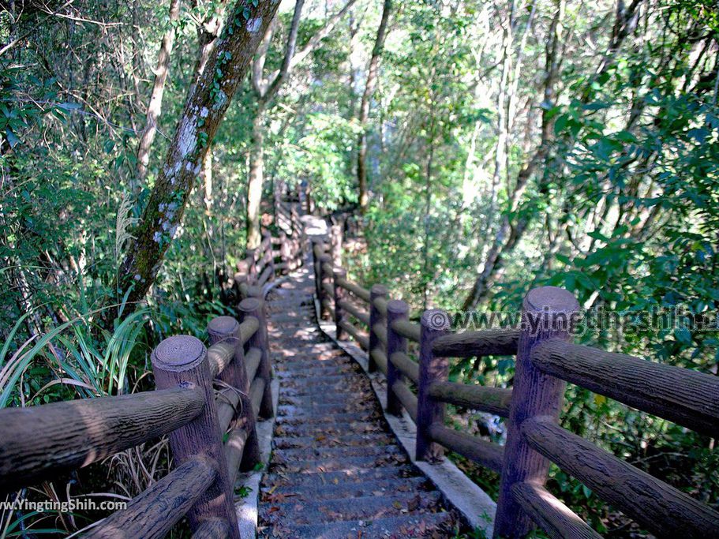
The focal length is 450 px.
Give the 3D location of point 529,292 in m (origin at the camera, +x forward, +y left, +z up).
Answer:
(1.83, -0.69, -0.09)

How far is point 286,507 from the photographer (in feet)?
8.58

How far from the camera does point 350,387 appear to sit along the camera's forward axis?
192 inches

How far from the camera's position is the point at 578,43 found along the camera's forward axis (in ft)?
25.7

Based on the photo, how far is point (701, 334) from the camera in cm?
279

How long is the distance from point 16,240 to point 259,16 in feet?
7.09

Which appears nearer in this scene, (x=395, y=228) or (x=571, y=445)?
(x=571, y=445)

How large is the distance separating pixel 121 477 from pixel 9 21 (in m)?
3.00

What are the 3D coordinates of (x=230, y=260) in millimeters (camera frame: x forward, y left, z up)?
(7955, 2282, 167)

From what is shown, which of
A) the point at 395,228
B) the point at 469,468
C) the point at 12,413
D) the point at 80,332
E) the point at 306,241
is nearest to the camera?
the point at 12,413

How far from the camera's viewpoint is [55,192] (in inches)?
118

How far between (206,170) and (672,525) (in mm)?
6967

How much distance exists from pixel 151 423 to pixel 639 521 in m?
1.44

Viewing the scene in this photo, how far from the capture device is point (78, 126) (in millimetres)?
4267

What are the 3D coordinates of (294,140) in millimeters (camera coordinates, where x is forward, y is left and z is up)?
(9610, 1379, 2739)

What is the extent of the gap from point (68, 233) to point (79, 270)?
14.9 inches

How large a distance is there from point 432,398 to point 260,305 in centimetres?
149

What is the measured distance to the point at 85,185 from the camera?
12.7 ft

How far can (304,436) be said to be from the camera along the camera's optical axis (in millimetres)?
3770

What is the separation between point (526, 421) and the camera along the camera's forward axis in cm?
187

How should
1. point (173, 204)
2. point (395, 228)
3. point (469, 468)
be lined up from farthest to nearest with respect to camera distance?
point (395, 228), point (469, 468), point (173, 204)

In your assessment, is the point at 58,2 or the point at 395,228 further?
the point at 395,228

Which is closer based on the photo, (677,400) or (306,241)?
(677,400)
